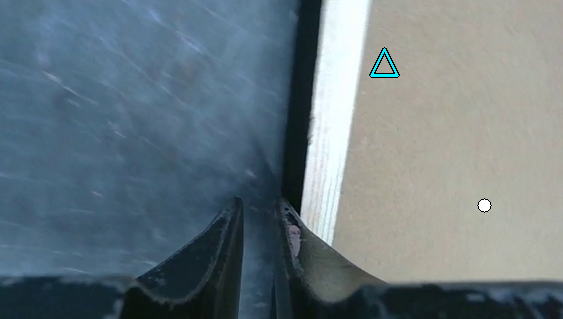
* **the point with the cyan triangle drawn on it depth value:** 5.8 inches
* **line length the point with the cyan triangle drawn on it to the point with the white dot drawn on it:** 3.7 inches
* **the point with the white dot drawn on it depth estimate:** 7.6 inches
